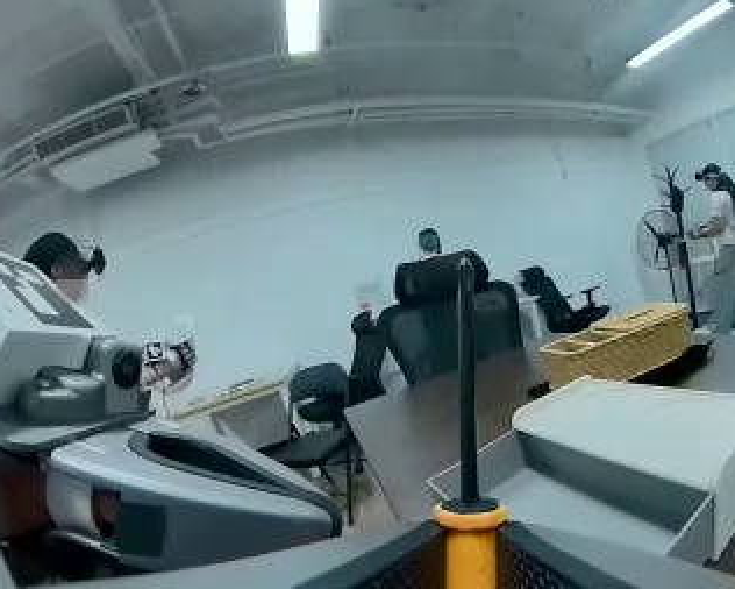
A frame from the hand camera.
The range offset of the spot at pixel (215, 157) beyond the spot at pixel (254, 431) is 0.6 metres.
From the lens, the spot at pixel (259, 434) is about 2.9 metres away.
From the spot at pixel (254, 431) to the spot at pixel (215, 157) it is 2.6 metres.
